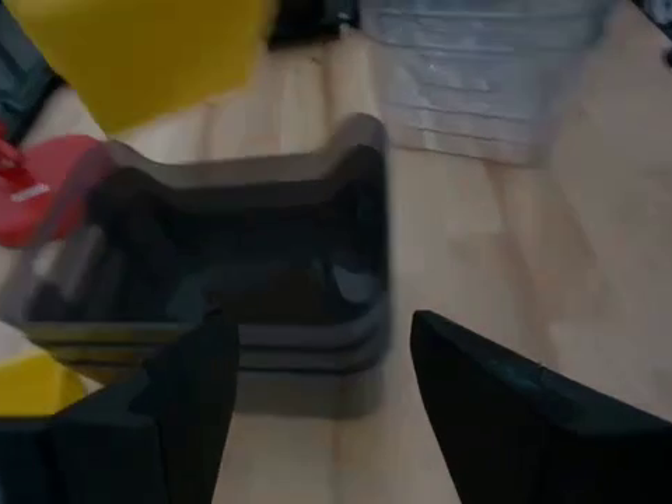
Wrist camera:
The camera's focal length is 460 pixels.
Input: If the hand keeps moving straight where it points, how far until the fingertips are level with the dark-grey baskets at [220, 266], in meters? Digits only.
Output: 0.240
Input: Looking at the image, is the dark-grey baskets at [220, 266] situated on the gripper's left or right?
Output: left
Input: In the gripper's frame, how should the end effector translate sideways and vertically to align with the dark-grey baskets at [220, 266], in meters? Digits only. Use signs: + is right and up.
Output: [-0.069, -0.075]
